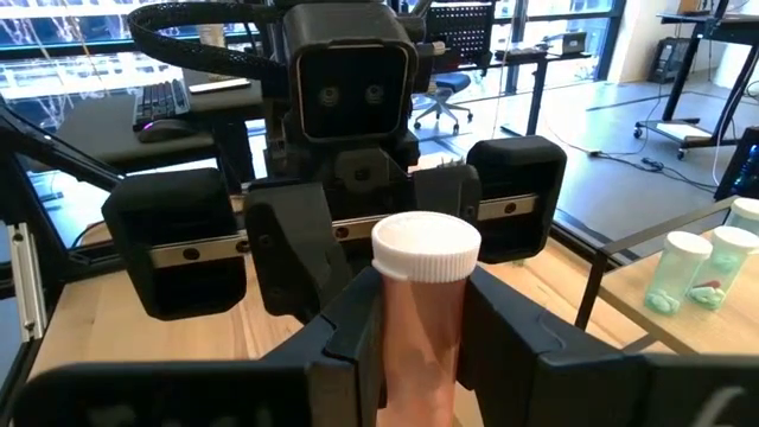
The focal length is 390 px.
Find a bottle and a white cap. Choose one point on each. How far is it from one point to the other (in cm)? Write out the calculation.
Bottle: at (686, 253), depth ≈ 26.8 cm
White cap: at (425, 242), depth ≈ 9.4 cm
Offset in the image plane ≈ 20.2 cm
Depth offset = 26.8 - 9.4 = 17.4 cm
Total distance = √(offset in the image plane² + depth offset²) = √(20.2² + 17.4²) = 26.7 cm
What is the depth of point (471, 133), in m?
3.698
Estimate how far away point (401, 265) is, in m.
0.090
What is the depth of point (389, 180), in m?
0.177
